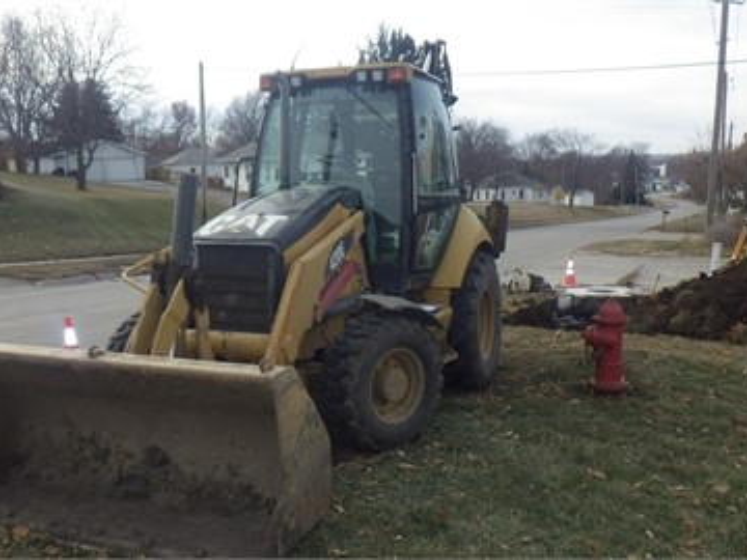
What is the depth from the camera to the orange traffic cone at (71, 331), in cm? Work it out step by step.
Edge pixels: (69, 315), (70, 348)
Actual size across the view ≈ 29.4 cm
Apparent size = sqrt((70 - 69)^2 + (348 - 315)^2) = 33 px
Focal length ≈ 860 px
Depth = focal length * actual size / apparent size = 860 * 29.4 / 33 = 766.2 cm
